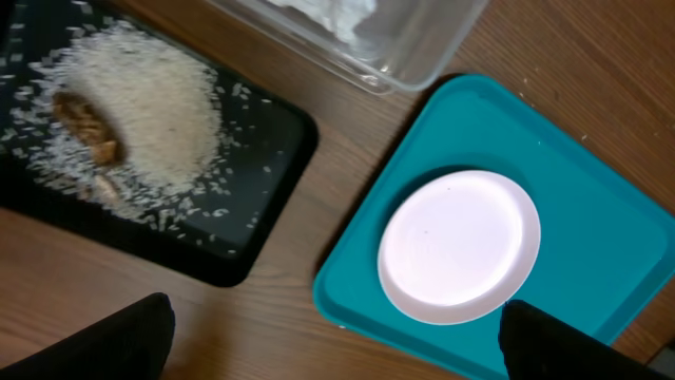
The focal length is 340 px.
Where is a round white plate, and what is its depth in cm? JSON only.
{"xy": [462, 232], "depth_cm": 37.6}
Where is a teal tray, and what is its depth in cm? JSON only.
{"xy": [605, 262], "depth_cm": 43.5}
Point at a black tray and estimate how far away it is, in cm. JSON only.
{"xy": [277, 147], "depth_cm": 32.8}
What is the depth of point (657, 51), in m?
0.36
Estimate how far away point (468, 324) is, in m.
0.43
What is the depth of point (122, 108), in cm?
29.5
